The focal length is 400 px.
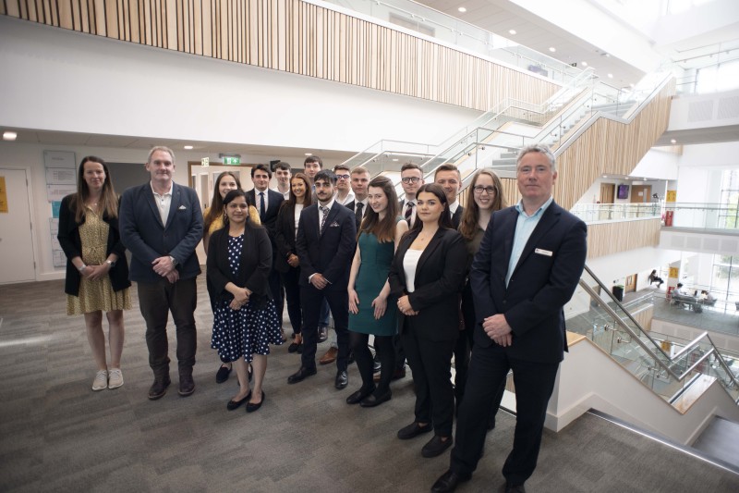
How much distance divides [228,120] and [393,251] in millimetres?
5937

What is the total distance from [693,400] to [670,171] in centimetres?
1801

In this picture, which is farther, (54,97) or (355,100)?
(355,100)

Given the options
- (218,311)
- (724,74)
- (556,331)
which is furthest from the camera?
(724,74)

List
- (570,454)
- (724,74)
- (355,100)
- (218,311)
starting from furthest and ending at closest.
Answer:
(724,74) > (355,100) > (218,311) > (570,454)

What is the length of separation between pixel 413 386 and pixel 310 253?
143 centimetres

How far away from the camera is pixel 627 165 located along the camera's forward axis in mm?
9641

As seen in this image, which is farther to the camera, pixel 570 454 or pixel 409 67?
pixel 409 67

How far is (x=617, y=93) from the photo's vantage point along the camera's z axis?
9805mm

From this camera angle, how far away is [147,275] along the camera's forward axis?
3.07m

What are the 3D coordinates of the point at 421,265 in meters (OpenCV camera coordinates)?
(0.32, 0.12, 2.41)

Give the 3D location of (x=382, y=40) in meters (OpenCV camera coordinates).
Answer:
(0.31, -4.81, 9.26)

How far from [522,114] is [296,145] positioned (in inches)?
274

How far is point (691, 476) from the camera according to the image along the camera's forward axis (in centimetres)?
232

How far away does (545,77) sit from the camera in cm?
1330

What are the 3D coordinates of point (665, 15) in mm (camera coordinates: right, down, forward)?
(11843, -9238, 15852)

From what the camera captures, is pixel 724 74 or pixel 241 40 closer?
pixel 241 40

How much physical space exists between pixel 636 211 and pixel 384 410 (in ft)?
42.9

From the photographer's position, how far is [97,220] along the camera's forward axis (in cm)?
329

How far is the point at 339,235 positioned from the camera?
3338mm

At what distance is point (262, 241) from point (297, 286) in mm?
1168

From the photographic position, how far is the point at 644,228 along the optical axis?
43.3 feet

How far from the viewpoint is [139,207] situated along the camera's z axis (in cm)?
303
